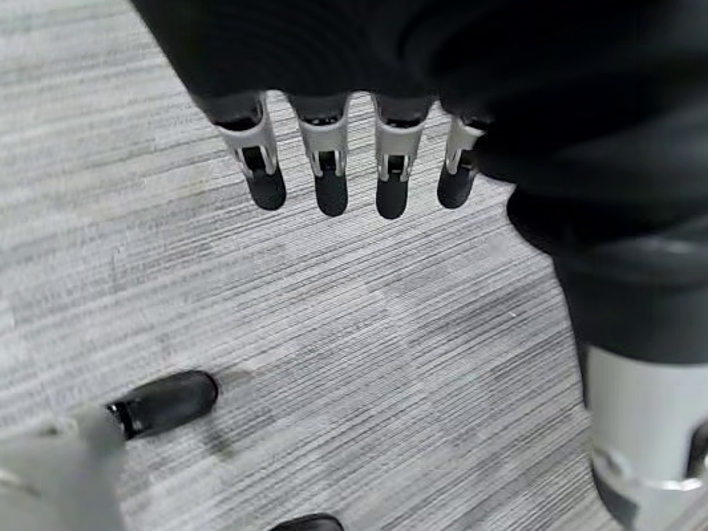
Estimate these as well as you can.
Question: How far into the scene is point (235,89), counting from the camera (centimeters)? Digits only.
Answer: 9

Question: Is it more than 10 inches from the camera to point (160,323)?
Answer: Yes.

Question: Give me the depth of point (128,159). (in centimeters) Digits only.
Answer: 62

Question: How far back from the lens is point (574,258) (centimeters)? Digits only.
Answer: 5

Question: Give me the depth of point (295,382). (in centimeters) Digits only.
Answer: 60

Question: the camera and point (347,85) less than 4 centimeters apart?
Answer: No.

